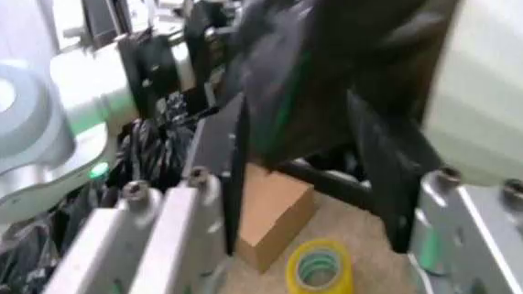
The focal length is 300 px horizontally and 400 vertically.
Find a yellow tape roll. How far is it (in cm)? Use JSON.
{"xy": [318, 264], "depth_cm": 58.9}
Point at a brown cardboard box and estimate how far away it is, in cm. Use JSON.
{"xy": [277, 204], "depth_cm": 69.7}
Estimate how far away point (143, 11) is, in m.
1.105
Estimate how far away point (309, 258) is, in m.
0.586
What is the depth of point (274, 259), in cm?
64.7
